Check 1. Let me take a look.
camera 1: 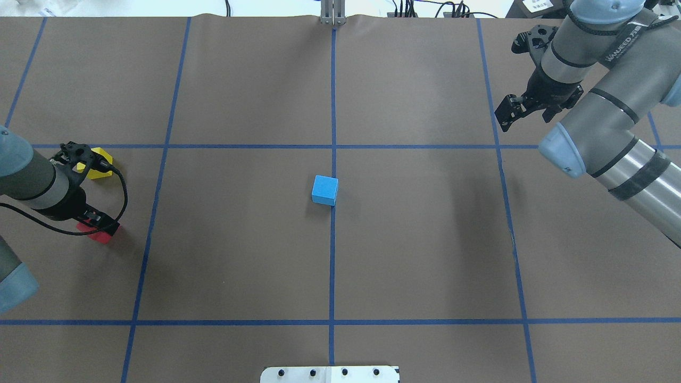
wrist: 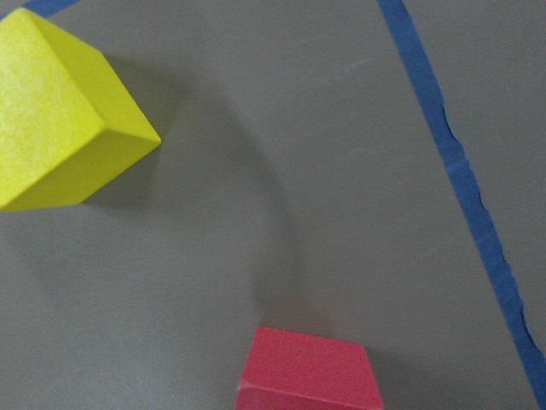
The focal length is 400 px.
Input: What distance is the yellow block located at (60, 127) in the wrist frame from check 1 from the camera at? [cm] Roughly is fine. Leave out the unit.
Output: 13
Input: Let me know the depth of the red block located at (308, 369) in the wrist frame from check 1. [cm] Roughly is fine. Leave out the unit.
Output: 15
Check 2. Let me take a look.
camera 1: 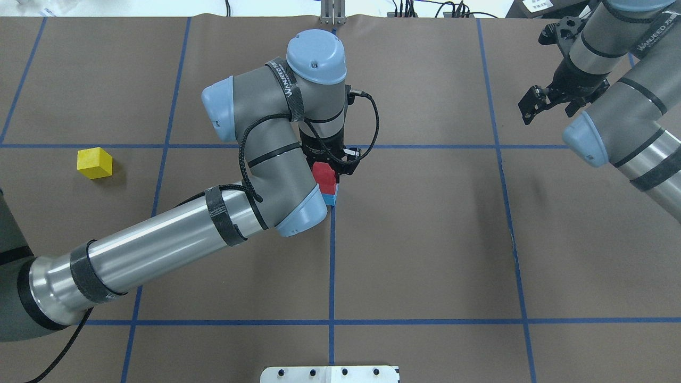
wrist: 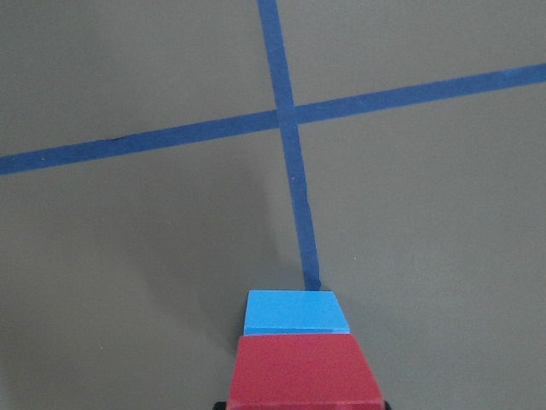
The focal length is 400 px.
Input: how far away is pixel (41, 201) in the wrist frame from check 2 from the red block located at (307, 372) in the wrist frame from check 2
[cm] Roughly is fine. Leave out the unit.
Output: 18
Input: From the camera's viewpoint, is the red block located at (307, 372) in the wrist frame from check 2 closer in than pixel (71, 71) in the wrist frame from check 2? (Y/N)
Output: Y
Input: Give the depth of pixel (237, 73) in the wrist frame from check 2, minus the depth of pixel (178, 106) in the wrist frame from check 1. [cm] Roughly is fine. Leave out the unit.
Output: 4
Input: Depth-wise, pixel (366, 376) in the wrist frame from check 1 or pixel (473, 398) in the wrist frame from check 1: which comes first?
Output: pixel (366, 376) in the wrist frame from check 1
